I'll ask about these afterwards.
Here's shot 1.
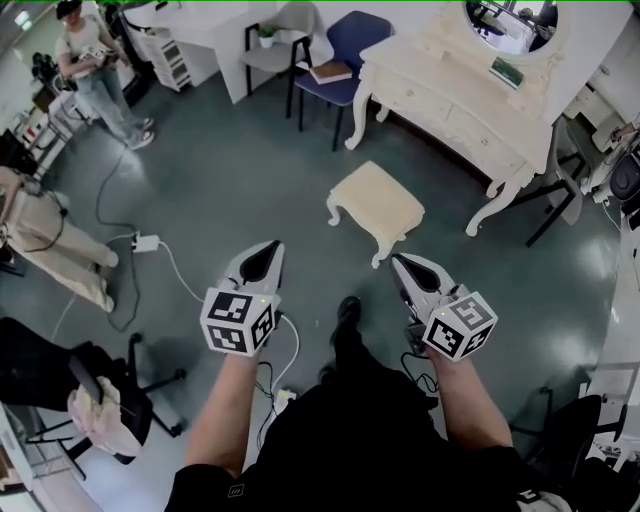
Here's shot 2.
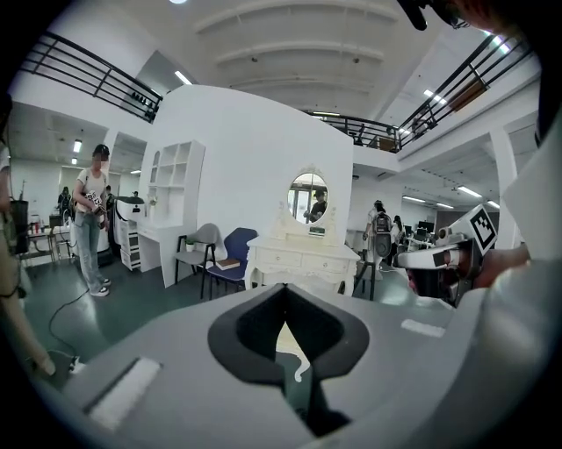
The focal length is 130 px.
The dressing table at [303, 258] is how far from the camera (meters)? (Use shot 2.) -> 1.06m
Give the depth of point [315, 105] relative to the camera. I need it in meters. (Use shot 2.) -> 4.11m
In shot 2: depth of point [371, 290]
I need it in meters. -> 1.24m
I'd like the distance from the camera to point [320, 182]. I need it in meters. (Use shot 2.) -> 1.38m
